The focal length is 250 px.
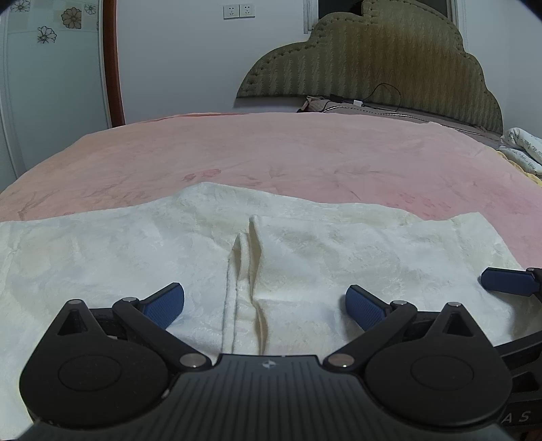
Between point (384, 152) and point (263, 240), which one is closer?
point (263, 240)

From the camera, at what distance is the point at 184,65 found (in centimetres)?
127.4

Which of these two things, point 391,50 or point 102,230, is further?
point 391,50

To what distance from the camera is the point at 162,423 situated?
3.7 centimetres

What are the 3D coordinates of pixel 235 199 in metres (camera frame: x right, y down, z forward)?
(-0.025, -0.024, 0.203)

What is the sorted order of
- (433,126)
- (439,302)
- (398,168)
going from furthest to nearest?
(433,126) → (398,168) → (439,302)

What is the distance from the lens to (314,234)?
18.0cm

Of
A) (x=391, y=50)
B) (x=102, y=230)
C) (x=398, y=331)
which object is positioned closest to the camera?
(x=398, y=331)

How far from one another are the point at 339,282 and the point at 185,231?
12.0cm

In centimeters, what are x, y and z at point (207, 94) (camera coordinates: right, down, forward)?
(-36.7, -82.6, 137.6)

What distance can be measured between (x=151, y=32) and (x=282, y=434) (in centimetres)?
185.7

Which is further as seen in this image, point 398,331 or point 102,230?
point 102,230

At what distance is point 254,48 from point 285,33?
0.205 meters

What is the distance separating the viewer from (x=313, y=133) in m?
0.464

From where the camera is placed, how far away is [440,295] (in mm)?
138

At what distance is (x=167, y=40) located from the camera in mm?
1178

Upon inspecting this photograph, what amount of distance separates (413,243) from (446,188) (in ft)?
0.650

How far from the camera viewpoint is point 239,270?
6.24 inches

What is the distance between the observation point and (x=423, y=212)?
24.7cm

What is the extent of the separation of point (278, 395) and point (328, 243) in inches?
5.40

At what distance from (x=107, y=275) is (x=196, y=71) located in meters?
1.546

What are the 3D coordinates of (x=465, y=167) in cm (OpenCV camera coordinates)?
(39.2, -12.1, 37.7)

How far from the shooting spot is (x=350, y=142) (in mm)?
429
